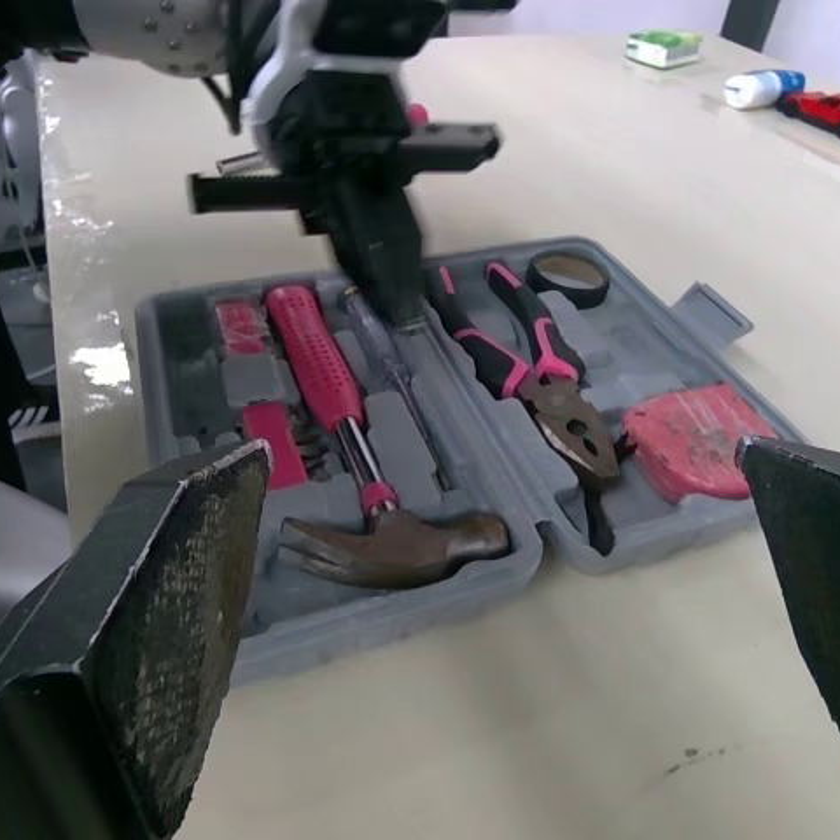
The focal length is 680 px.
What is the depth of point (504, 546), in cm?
23.4
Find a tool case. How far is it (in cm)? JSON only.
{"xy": [643, 349], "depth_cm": 32.0}
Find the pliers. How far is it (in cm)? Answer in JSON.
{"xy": [546, 384], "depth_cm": 29.7}
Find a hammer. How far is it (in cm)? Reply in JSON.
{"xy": [406, 552], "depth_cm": 22.7}
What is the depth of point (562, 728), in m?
0.202
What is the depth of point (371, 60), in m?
0.244
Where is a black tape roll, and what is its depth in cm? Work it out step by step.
Position in the image: (566, 272)
Opposite edges: (530, 261), (606, 293)
Apparent span = √((606 − 530)² + (293 − 261)²) = 82 px
Physical span ≈ 4.4 cm
Depth = focal length × physical span ÷ apparent span = 680 × 4.4 ÷ 82 = 36.5 cm
